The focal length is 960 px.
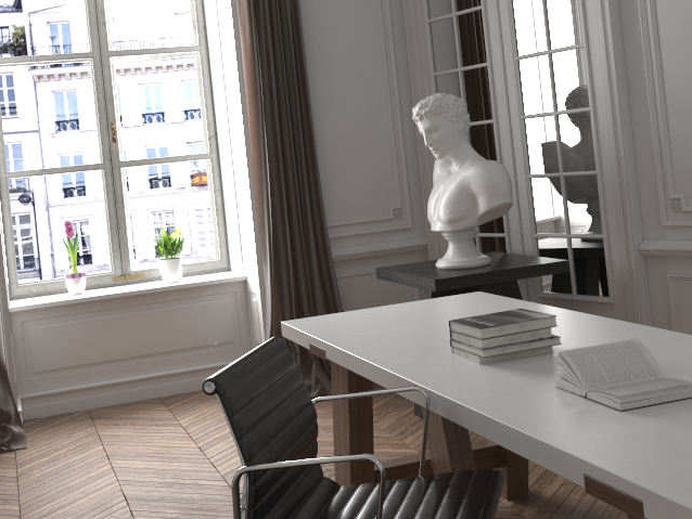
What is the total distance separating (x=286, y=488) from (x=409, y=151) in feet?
13.3

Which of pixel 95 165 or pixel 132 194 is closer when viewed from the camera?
pixel 95 165

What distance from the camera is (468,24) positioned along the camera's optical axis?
5.62 meters

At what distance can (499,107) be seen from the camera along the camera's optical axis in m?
5.53

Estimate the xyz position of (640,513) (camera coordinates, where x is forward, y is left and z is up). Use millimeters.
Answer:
(1813, -524, -449)

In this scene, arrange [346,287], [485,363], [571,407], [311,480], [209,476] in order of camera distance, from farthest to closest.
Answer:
[346,287], [209,476], [485,363], [311,480], [571,407]

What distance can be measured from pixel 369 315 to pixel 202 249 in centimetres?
564

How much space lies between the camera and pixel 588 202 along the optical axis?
5129 mm

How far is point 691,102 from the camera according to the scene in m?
4.61

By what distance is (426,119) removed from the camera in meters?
4.97

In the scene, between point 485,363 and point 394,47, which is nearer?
point 485,363

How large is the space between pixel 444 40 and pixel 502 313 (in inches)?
124

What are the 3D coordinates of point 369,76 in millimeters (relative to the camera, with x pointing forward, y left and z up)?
(6070, -151, 1171)

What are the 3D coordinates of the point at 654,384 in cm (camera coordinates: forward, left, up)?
(234, -72, -29)

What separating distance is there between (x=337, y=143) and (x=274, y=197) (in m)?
0.58

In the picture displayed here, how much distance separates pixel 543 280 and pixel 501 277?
2.34 ft

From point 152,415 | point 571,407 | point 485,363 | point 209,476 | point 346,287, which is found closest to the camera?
point 571,407

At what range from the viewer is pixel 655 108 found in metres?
4.77

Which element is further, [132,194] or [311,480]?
[132,194]

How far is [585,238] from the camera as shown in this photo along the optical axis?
519cm

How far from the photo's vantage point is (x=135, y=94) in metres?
9.00

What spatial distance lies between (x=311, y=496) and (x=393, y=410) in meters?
2.82

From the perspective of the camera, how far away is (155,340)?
19.9 feet
